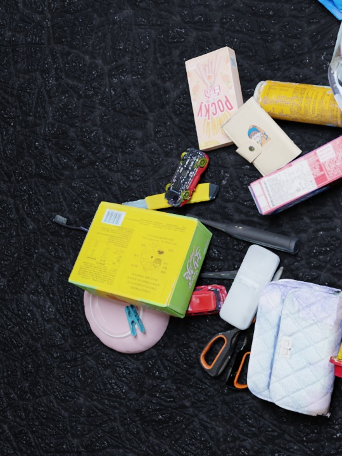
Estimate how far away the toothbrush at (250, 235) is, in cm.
96.5
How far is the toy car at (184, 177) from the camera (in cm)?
99.4
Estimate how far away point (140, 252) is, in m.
0.960
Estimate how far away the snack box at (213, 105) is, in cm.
97.7
